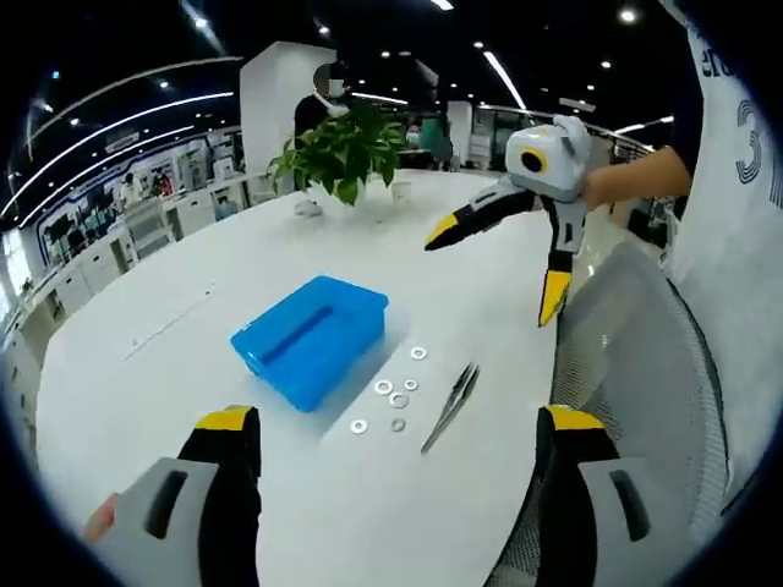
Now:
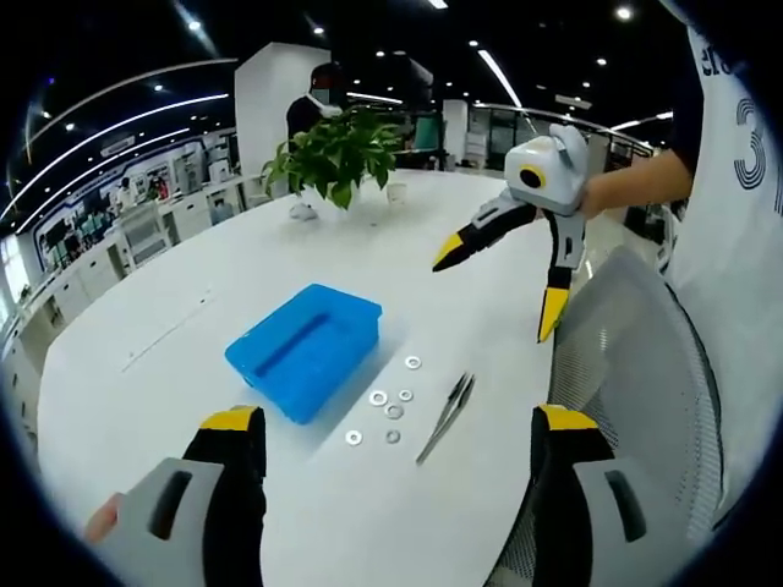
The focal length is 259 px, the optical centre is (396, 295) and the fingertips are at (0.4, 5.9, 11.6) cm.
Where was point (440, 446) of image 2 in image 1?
[445, 436]
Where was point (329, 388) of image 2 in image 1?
[334, 377]
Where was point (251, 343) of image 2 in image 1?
[257, 331]
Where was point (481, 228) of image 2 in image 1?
[477, 210]
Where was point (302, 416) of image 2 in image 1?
[307, 404]
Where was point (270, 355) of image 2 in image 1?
[276, 344]
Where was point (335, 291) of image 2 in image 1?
[342, 283]
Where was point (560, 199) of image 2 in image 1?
[561, 185]
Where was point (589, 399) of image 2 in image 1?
[591, 394]
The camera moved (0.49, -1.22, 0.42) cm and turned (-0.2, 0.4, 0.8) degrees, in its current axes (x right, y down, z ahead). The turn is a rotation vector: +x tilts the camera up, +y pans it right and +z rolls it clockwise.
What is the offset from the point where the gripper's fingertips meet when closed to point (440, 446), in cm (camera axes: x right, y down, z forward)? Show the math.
Match in image 1: (445, 436)
Lens distortion: too large to triangulate
Estimated depth ≈ 21.6 cm
Right of the camera ≈ 4.2 cm
Down from the camera ≈ 14.6 cm
From the fingertips = (right, down, depth) - fingertips = (4.2, 14.6, 21.6) - (0.4, 5.9, 11.6) = (3.8, 8.7, 10.0) cm
Is that point where the fingertips would close? no
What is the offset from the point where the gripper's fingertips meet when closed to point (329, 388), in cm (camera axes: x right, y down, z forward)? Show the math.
Match in image 1: (334, 377)
Lens distortion: too large to triangulate
Estimated depth ≈ 25.8 cm
Right of the camera ≈ -7.2 cm
Down from the camera ≈ 9.9 cm
From the fingertips = (right, down, depth) - fingertips = (-7.2, 9.9, 25.8) - (0.4, 5.9, 11.6) = (-7.6, 4.0, 14.2) cm
Is that point where the fingertips would close? no
